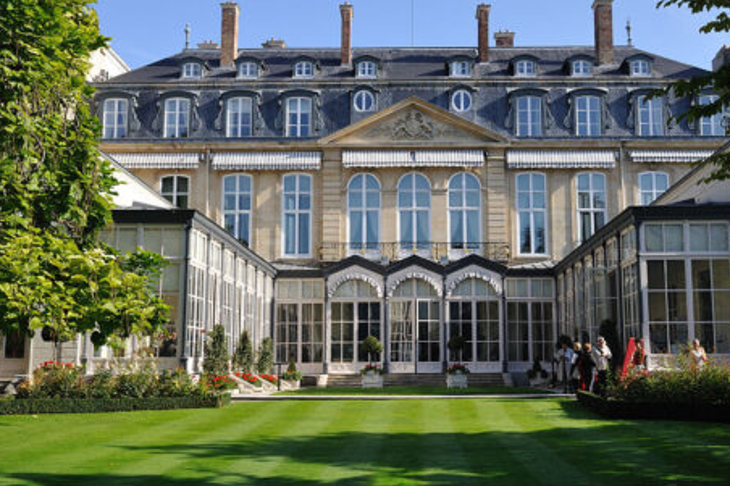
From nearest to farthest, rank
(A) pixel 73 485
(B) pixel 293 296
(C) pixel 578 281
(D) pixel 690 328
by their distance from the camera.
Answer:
(A) pixel 73 485, (D) pixel 690 328, (C) pixel 578 281, (B) pixel 293 296

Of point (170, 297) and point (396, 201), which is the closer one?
point (170, 297)

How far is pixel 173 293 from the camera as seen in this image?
21.4 m

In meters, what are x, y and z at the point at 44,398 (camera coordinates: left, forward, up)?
(6.39, 17.08, -3.09)

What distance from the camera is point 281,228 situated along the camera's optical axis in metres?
33.3

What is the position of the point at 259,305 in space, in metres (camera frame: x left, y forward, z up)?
(3.66, 29.26, -2.19)

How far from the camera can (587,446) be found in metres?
10.8

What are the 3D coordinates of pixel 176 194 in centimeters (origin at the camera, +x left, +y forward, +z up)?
(755, 3396, 196)

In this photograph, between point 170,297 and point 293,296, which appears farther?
point 293,296

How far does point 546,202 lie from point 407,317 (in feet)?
25.4

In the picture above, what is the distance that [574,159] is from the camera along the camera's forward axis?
106 ft

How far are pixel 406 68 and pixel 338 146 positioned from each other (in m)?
5.44

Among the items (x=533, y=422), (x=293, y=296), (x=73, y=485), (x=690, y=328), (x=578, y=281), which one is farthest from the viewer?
(x=293, y=296)

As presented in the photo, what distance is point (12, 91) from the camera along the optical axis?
38.8ft

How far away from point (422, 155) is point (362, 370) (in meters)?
8.96

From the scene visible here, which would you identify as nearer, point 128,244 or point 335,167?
point 128,244

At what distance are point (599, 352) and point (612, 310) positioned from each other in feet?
14.8

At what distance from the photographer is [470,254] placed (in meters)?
30.6

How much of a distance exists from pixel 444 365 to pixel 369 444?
18160mm

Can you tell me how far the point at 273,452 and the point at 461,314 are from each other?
1970 cm

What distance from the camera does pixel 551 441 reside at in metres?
11.4

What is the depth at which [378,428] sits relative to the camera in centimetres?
1326

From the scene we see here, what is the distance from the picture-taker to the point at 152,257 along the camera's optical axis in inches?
541
